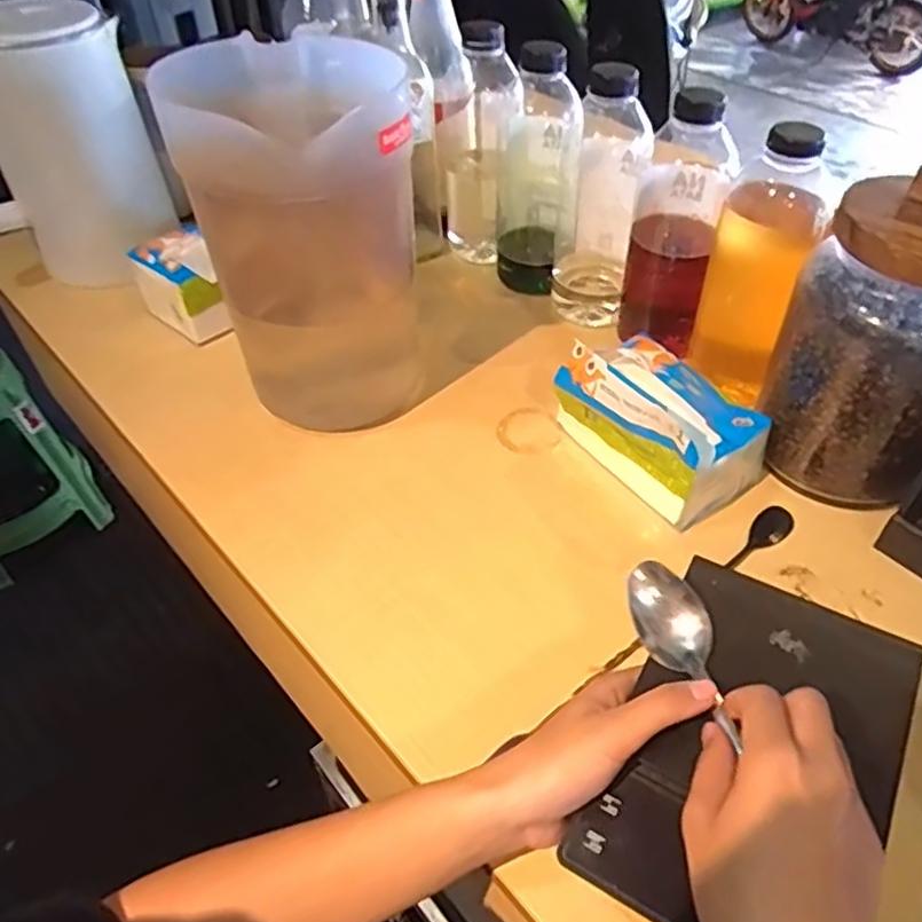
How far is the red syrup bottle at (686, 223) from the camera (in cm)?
64.0
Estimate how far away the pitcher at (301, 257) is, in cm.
55.4
